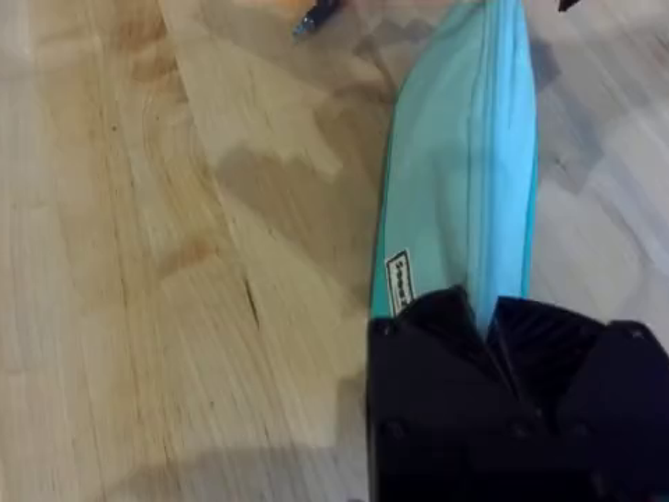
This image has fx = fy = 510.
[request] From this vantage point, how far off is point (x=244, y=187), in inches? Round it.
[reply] 13 inches.
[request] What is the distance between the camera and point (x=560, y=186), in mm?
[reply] 313 millimeters.
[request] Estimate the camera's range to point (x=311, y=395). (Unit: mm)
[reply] 266 millimeters.
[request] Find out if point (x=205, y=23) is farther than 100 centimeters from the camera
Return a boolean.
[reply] False
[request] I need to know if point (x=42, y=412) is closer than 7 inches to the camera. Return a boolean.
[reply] False
